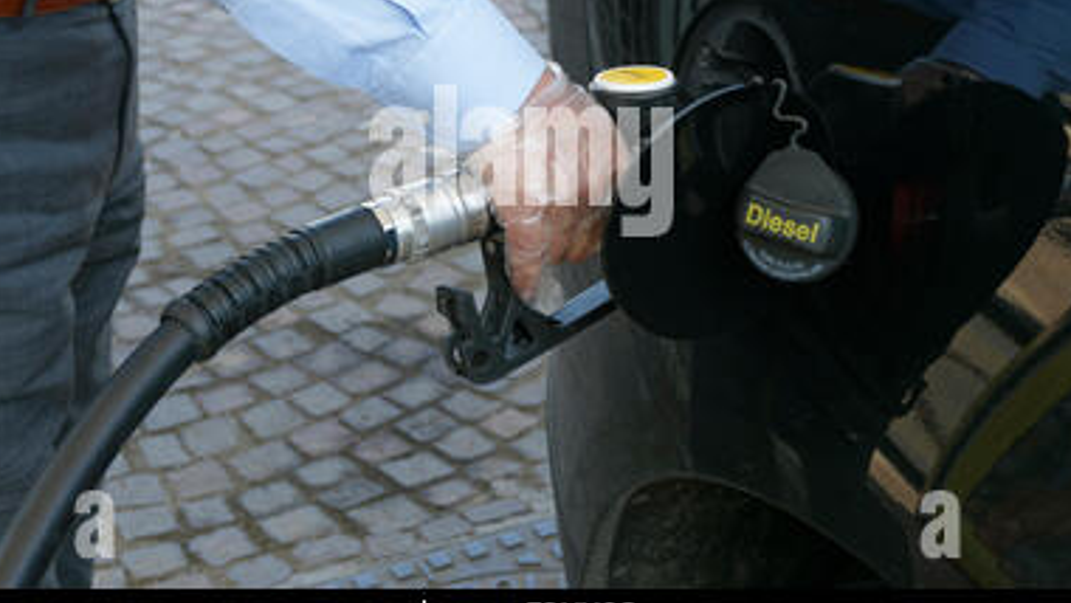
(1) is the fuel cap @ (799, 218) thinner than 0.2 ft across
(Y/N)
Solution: N
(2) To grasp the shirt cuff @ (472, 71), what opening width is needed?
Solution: I'd put it at 0.3 ft.
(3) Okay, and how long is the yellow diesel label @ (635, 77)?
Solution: 0.2 ft or so.
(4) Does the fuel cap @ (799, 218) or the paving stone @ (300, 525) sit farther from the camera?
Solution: The paving stone is further.
